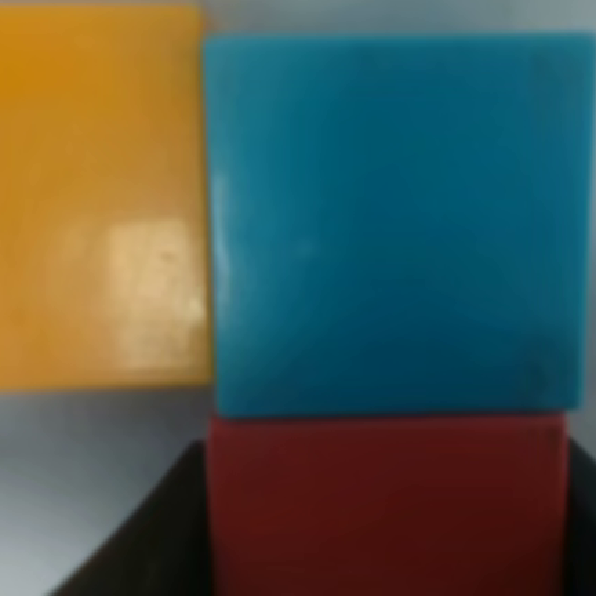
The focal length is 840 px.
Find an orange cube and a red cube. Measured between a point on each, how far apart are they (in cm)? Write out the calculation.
Orange cube: at (50, 197), depth ≈ 10.1 cm
Red cube: at (386, 500), depth ≈ 10.3 cm
Difference across the image ≈ 5.4 cm
Depth difference = 10.3 - 10.1 = 0.2 cm
Distance = √(difference across the image² + depth difference²) = √(5.4² + 0.2²) = 5.4 cm
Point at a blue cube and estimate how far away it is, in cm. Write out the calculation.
Location: (400, 210)
Edges: (212, 227), (589, 225)
Apparent span = √((589 - 212)² + (227 - 225)²) = 377 px
Real span ≈ 4.4 cm
Distance from the camera = focal length · real span / apparent span = 840 · 4.4 / 377 = 9.8 cm
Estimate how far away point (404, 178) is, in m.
0.096
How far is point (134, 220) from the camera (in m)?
0.102
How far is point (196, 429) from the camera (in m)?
0.134
